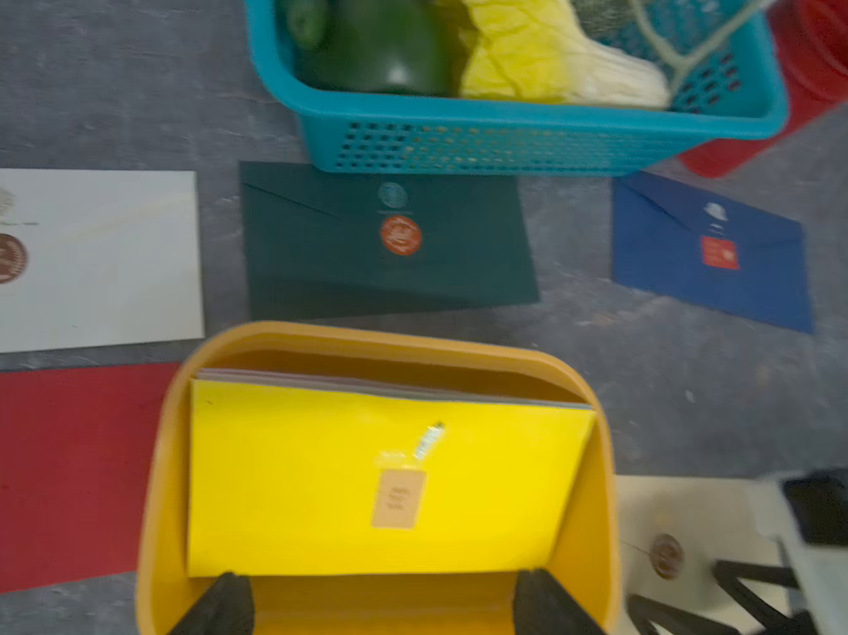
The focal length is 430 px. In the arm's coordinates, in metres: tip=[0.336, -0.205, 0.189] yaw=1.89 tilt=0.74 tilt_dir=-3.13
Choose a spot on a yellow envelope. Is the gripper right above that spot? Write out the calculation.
Yellow envelope: at (303, 490)
Spot straight below the gripper: (313, 509)
Error right in the picture ≈ -0.005 m
Error up in the picture ≈ 0.009 m
Picture right, in the arm's axes = (cos(yaw), sin(yaw)) = (cos(1.89), sin(1.89)) = (-0.314, 0.949)
Picture up, in the arm's axes = (-sin(yaw), cos(yaw)) = (-0.949, -0.314)
Move = error right · picture right + error up · picture up = -0.005 · (-0.314, 0.949) + 0.009 · (-0.949, -0.314) = (-0.007, -0.008) m
Target = tip + move = (0.336, -0.205) + (-0.007, -0.008) = (0.329, -0.213) m
Length of the move = √((-0.007)² + (-0.008)²) = 0.011 m
Lined up (within 0.02 m)? 0.011 < 0.02, so yes
